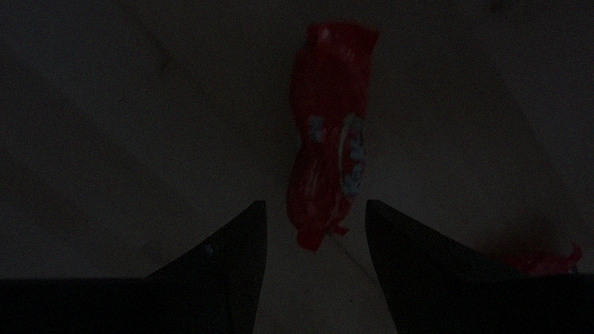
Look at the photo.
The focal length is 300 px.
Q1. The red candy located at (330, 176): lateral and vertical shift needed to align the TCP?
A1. right 0.2 centimetres; up 1.4 centimetres

